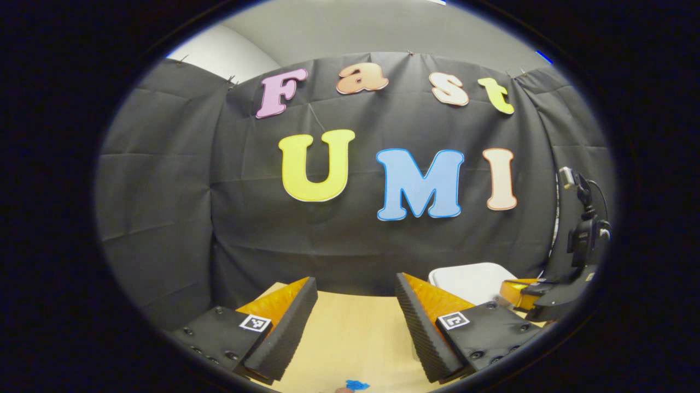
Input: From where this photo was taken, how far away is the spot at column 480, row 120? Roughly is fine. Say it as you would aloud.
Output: Four hundred nineteen millimetres.
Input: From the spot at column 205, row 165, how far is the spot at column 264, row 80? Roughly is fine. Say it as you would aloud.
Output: Five hundred fifty-six millimetres.
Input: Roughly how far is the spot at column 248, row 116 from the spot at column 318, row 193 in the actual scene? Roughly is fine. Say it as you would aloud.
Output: Five hundred fifty-one millimetres.
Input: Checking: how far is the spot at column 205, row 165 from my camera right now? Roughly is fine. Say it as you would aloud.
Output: Six hundred sixteen millimetres.
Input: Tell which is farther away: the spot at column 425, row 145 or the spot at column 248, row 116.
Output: The spot at column 248, row 116.
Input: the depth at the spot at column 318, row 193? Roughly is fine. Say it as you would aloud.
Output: Five hundred sixty-seven millimetres.
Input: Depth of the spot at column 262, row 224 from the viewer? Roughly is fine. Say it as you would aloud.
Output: Six hundred eighteen millimetres.
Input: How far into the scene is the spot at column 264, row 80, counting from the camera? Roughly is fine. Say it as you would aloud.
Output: Five hundred seventy-nine millimetres.
